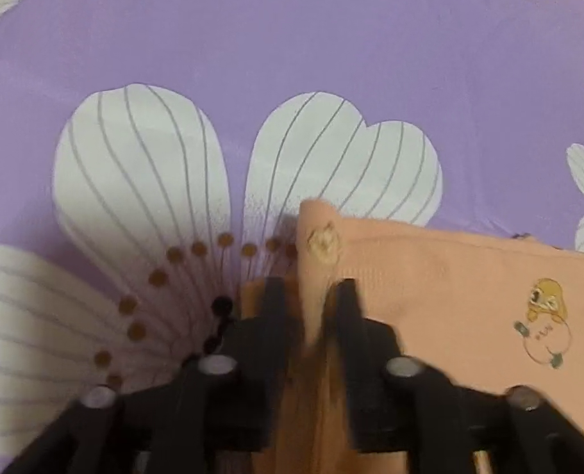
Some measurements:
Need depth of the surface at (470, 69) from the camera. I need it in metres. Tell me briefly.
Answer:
Roughly 0.23 meters from the viewpoint.
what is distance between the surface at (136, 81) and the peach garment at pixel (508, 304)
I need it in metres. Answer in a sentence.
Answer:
I'd say 0.19 meters.
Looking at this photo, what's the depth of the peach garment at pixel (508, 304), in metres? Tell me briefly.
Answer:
Roughly 0.15 meters from the viewpoint.
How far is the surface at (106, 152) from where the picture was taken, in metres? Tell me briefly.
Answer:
Around 0.13 meters.
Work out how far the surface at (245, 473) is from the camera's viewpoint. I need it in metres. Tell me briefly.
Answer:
Estimated at 0.11 meters.
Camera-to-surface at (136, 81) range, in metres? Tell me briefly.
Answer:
Approximately 0.15 meters.
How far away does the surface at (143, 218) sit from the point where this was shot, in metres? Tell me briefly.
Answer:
Roughly 0.13 meters.
